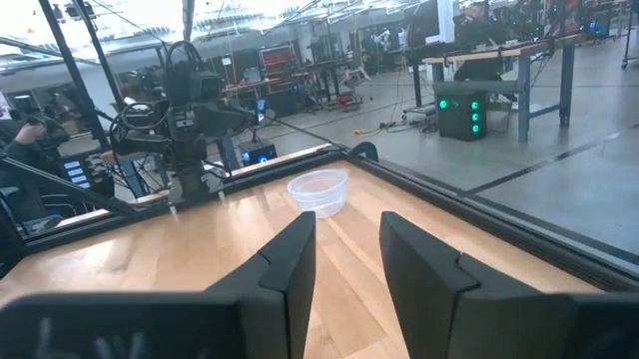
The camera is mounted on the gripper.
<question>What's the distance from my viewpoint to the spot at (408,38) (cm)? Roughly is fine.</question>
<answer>281 centimeters</answer>
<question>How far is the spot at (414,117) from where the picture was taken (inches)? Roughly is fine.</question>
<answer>135 inches</answer>
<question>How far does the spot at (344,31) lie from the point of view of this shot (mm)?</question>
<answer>4255 millimeters</answer>
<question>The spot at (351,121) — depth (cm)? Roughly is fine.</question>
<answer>373 centimeters</answer>
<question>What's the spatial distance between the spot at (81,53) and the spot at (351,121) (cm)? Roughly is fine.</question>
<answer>275 centimeters</answer>
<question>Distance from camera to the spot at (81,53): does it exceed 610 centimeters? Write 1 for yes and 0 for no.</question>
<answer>0</answer>
